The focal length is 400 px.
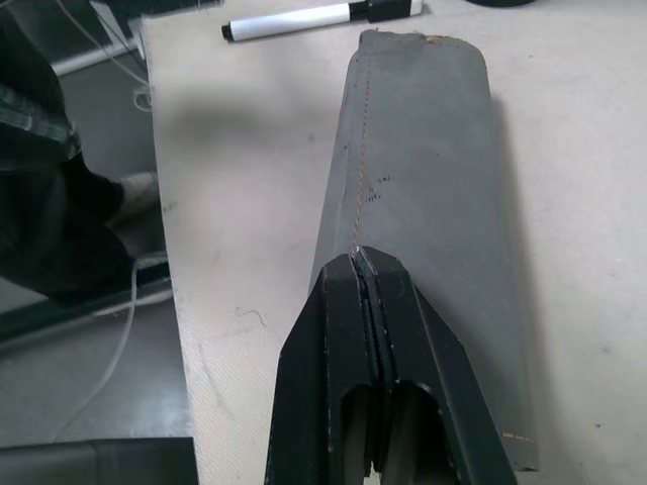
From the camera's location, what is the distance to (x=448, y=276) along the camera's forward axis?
0.104 metres

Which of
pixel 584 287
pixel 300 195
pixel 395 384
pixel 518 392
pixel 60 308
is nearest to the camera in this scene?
pixel 395 384

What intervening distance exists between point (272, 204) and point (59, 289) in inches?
28.93

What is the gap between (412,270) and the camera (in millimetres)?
104

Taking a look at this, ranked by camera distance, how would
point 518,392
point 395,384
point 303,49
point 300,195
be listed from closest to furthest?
point 395,384 → point 518,392 → point 300,195 → point 303,49

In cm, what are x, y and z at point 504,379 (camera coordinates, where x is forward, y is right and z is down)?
(9.0, 4.2, 3.2)

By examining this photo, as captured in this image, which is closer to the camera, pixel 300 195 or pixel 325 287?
pixel 325 287

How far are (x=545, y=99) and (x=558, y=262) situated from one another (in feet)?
0.273

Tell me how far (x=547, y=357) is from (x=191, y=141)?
6.67 inches

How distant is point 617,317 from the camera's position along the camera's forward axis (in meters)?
0.125

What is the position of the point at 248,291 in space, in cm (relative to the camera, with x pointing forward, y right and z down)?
(14.6, -2.6, 1.8)

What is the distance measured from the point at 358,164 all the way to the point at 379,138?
1.3 cm

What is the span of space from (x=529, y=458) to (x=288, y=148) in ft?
0.470

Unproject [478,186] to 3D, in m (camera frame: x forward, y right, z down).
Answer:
(0.123, 0.049, -0.017)

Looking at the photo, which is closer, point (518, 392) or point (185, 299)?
point (518, 392)

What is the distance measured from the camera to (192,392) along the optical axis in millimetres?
130

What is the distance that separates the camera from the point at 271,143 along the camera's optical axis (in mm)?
183

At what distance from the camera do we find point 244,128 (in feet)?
0.623

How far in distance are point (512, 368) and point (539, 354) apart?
0.127 feet

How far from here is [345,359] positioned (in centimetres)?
6.1

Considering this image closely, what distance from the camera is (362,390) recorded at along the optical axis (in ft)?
0.192

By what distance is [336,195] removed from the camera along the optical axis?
0.127 meters

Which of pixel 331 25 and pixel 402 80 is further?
pixel 331 25
